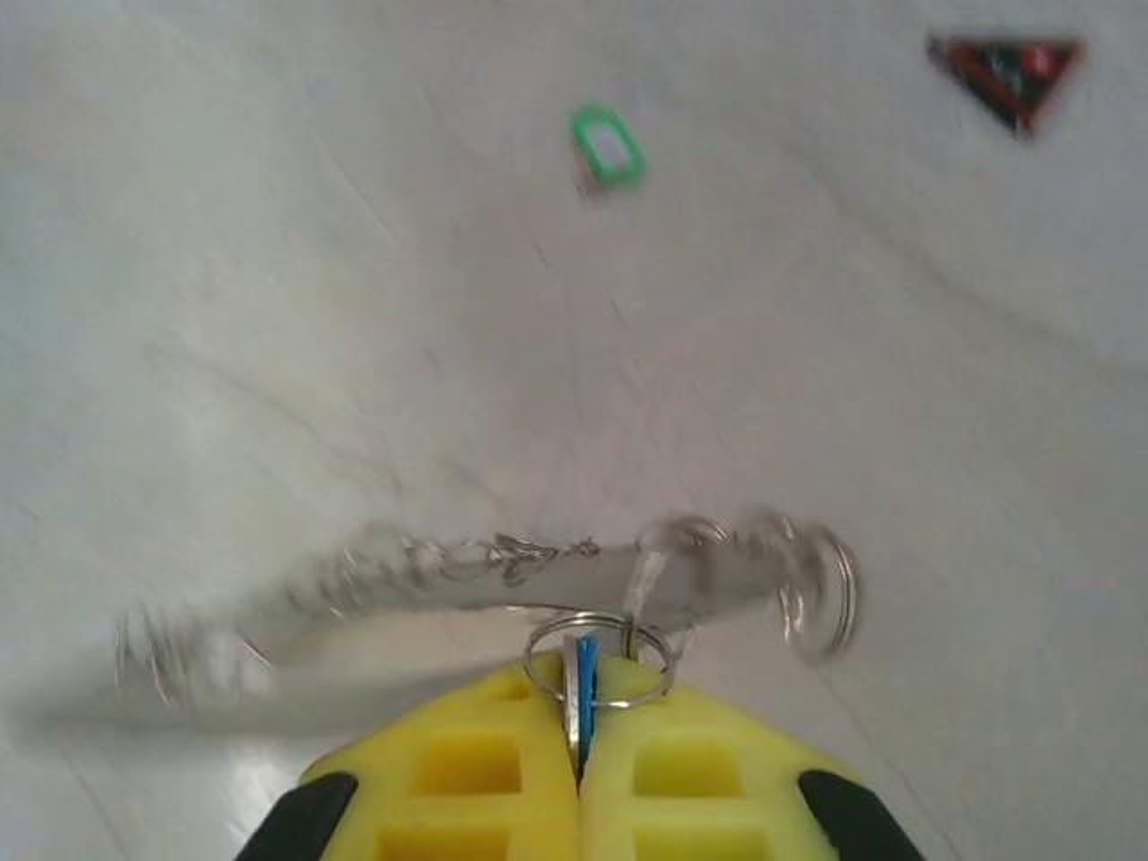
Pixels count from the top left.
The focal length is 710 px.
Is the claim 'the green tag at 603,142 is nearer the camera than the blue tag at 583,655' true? No
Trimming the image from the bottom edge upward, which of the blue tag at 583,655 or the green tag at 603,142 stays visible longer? The green tag
